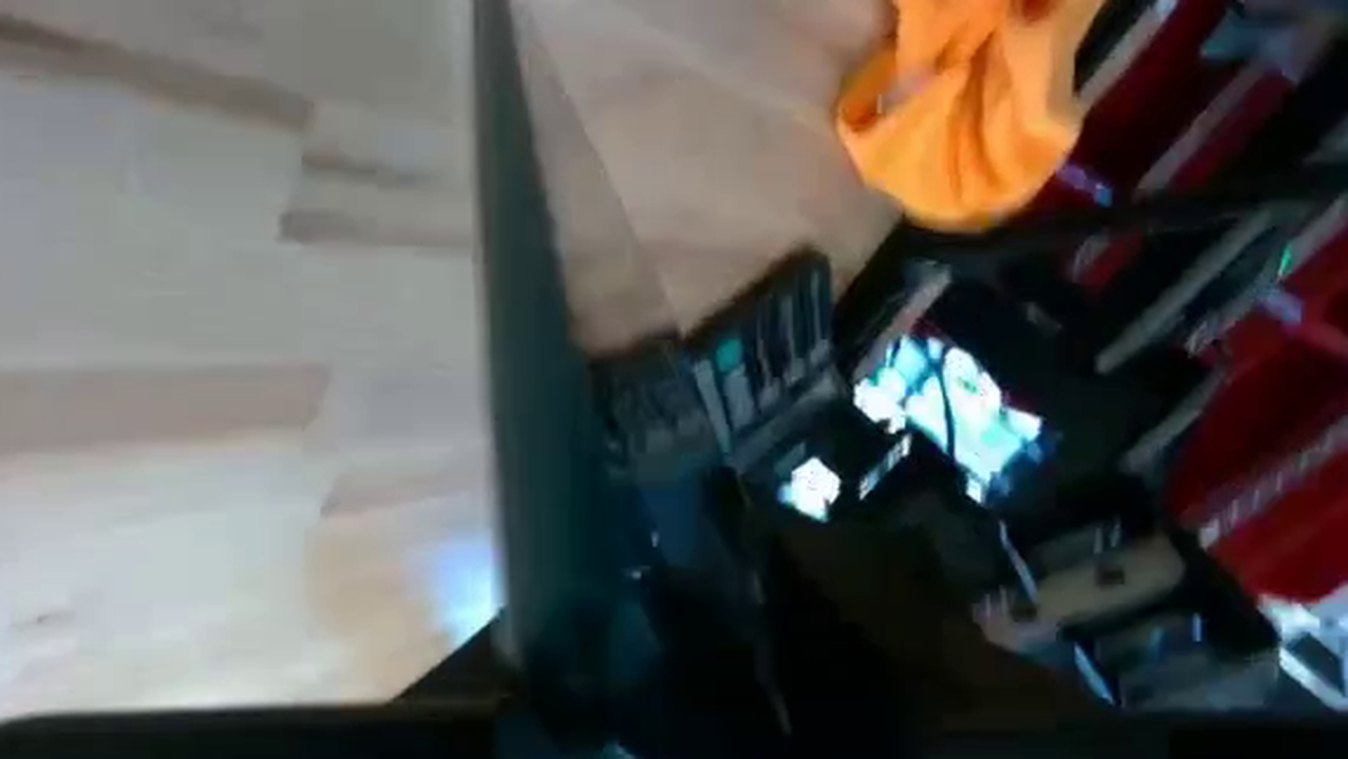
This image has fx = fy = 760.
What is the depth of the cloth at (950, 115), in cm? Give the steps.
Actual size ~ 11.4 cm
Endpoints: (837, 115), (1082, 115)
Apparent size = 1082 - 837 = 245 px
Distance = focal length * actual size / apparent size = 760 * 11.4 / 245 = 35.4 cm
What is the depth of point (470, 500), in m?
0.390
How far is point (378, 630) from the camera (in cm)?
42.4
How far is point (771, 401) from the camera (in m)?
0.496
